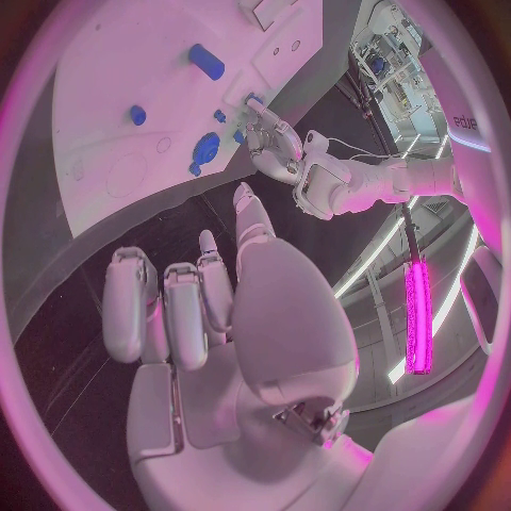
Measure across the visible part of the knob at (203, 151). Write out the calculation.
Real span ≈ 6.0 cm
Edge pixels: (195, 163), (217, 135)
Apparent span = √((217 - 195)² + (163 - 135)²) = 36 px
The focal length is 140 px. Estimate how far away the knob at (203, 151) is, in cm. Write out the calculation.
Depth = focal length × real span / apparent span = 140 × 6.0 / 36 = 23.3 cm
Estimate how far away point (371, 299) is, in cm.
207.2
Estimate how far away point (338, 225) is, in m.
1.094
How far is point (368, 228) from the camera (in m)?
1.066
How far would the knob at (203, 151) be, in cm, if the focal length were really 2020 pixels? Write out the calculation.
Depth = focal length × real span / apparent span = 2020 × 6.0 / 36 = 336.7 cm
